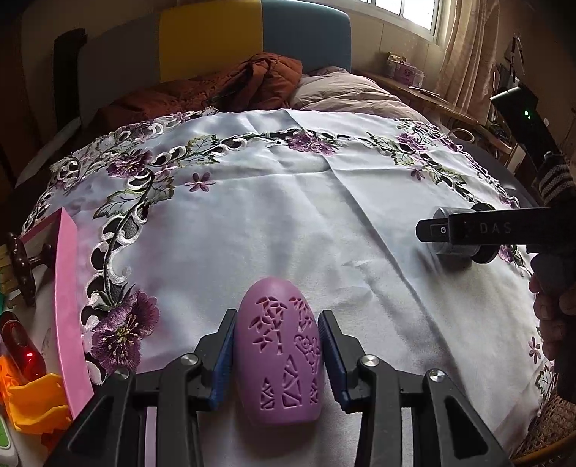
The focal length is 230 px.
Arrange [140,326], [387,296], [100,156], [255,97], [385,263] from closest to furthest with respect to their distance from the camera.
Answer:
1. [140,326]
2. [387,296]
3. [385,263]
4. [100,156]
5. [255,97]

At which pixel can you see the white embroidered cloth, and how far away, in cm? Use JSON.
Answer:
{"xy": [284, 216], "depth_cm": 18.4}

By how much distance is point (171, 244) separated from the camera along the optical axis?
0.510 feet

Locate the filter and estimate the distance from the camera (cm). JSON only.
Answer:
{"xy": [445, 250], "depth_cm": 16.5}

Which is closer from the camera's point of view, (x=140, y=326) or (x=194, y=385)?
(x=194, y=385)

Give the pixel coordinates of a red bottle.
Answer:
[18, 345]

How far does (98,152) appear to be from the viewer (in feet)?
0.804

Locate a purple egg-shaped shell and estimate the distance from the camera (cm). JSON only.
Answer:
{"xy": [280, 353], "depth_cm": 8.7}

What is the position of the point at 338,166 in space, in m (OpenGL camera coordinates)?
(0.057, 0.077, -0.253)

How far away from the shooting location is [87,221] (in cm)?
16.3

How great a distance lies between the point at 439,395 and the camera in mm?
51

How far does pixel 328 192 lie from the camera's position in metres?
0.214

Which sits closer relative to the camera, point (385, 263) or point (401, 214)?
point (385, 263)

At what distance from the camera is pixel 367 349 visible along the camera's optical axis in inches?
4.58

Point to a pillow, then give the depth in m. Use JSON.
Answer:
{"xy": [341, 91], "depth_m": 0.525}

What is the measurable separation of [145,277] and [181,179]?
0.106 metres

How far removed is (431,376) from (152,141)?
0.368 m

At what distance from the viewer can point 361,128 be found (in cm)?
35.1

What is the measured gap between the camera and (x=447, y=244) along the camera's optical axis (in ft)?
0.514

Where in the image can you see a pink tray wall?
(65, 311)

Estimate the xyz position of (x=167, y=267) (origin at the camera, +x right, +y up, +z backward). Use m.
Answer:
(-0.082, -0.022, -0.143)

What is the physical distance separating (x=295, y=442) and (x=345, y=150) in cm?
30.1

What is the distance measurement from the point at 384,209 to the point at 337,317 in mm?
125
